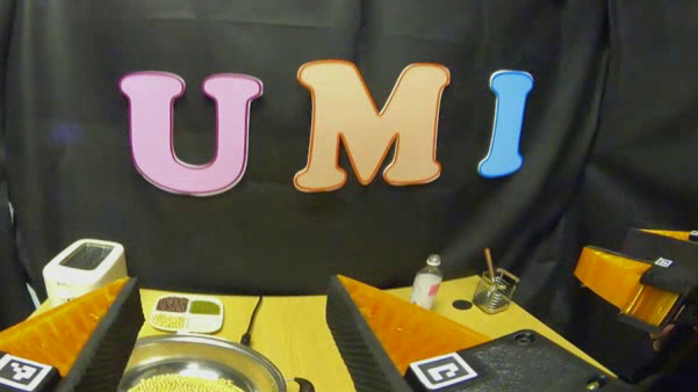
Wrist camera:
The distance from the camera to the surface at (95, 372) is 7.8 cm.
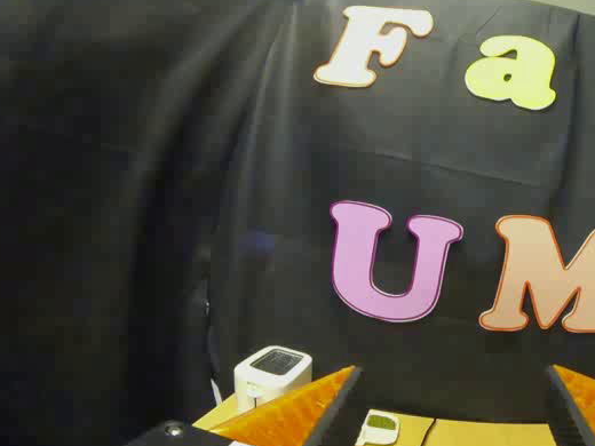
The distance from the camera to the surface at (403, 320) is 77.5 cm.
